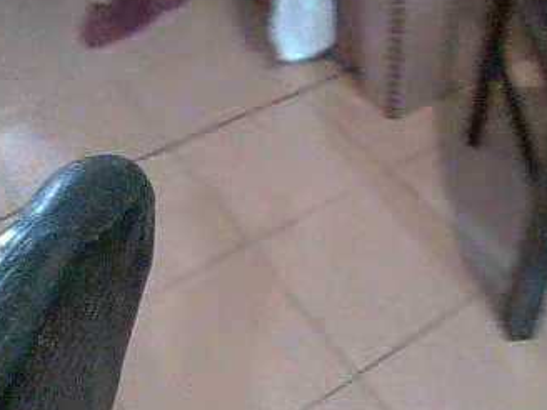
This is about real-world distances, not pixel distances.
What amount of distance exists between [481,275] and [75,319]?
95.2 centimetres

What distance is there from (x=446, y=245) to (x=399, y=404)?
0.26 meters

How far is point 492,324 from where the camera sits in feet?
3.00

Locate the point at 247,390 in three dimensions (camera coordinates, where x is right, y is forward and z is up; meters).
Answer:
(-0.031, 0.888, -0.237)

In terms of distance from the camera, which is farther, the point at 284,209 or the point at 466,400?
the point at 284,209

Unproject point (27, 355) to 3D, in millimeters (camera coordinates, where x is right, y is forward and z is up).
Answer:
(-22, 65, -14)

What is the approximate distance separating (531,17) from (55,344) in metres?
0.76

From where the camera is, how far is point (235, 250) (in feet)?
3.39

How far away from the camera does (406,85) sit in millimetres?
1173

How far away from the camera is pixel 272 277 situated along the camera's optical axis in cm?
99.7

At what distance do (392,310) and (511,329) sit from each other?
16.0 centimetres

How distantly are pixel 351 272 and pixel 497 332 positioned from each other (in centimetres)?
22.1

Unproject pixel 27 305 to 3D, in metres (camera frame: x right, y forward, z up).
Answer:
(-0.023, 0.068, -0.010)

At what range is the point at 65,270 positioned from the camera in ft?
0.24

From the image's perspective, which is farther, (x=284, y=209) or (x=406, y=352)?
(x=284, y=209)

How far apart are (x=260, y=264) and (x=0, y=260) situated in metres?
0.94

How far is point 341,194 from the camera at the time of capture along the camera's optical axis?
109.3cm

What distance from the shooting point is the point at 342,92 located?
1267 millimetres

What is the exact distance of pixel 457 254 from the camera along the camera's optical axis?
996 mm

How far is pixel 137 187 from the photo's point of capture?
9.5 centimetres
